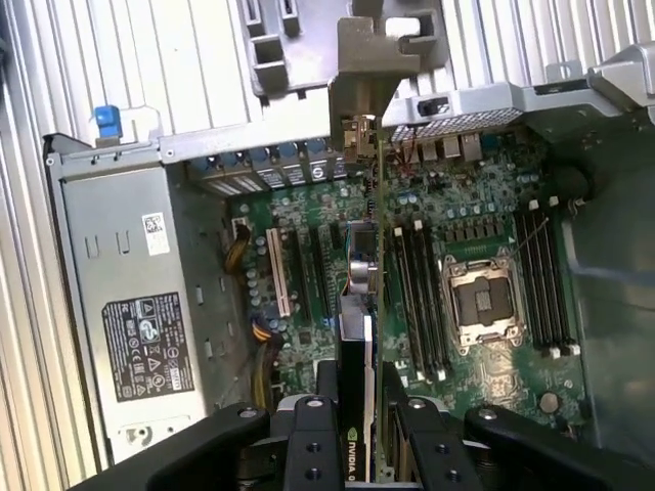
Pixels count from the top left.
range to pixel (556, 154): 39.0 centimetres
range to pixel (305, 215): 40.0 centimetres
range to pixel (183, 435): 9.6 centimetres
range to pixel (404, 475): 10.1 centimetres
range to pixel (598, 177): 34.5 centimetres
